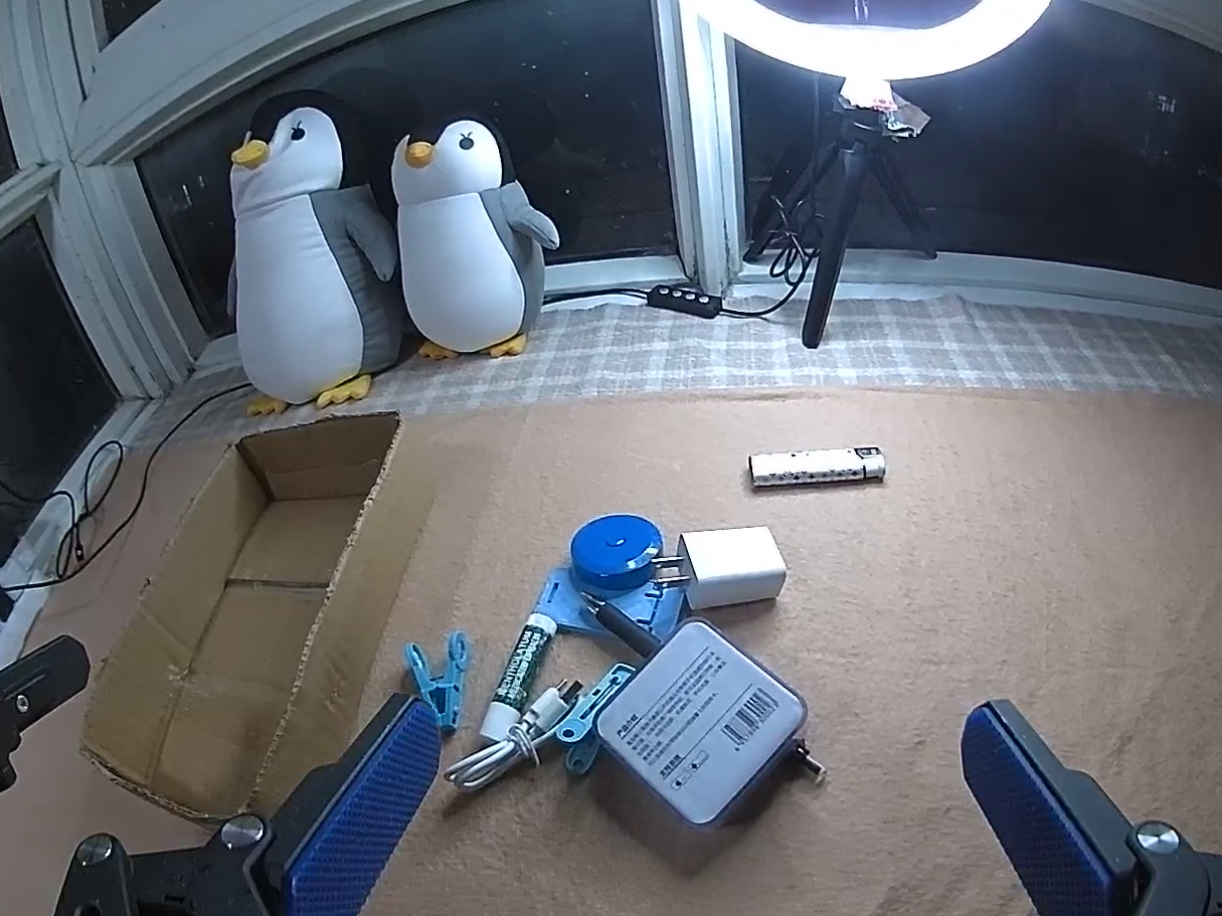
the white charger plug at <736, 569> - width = 47 mm.
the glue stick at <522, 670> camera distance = 281 mm.
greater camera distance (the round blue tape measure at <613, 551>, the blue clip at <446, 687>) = The round blue tape measure.
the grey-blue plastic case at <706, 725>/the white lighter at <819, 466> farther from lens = The white lighter.
